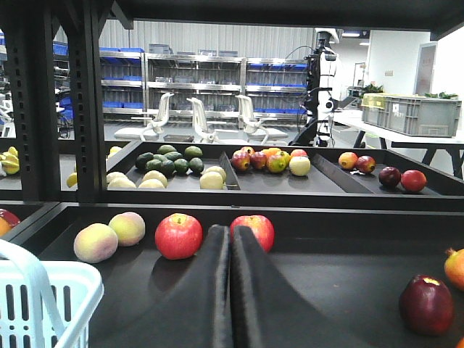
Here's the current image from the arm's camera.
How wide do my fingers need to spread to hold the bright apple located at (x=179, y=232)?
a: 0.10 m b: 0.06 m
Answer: a
